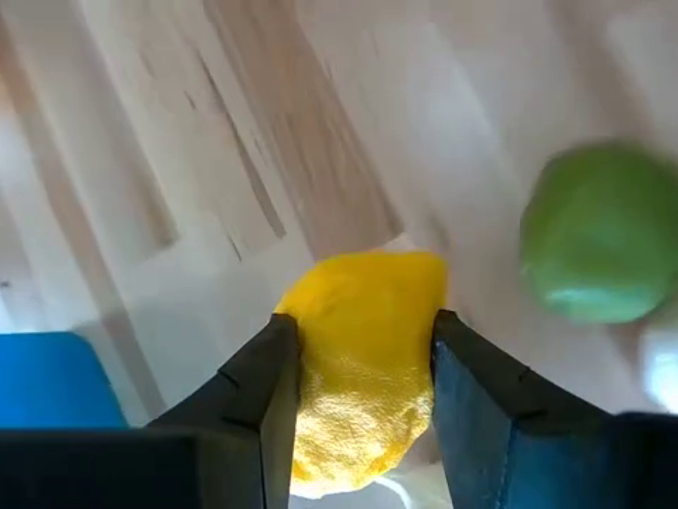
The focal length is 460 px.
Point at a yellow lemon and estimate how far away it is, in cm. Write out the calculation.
Pixel: (359, 355)
Edge pixels: (357, 253), (377, 479)
Size in the image = √((377 − 357)² + (479 − 253)²) = 227 px
Real size ≈ 5.3 cm
Distance from the camera = focal length × real size / size in the image = 460 × 5.3 / 227 = 10.7 cm
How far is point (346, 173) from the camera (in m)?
0.18
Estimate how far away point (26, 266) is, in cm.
23.8
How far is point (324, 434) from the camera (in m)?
0.10
